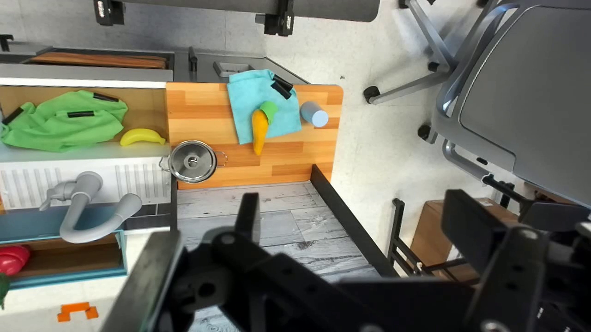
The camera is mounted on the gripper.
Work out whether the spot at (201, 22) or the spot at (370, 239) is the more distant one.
The spot at (201, 22)
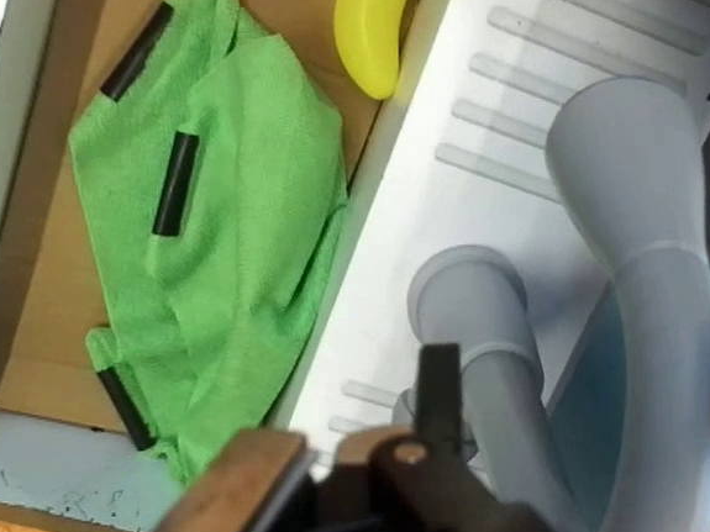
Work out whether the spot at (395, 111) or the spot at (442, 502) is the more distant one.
The spot at (395, 111)
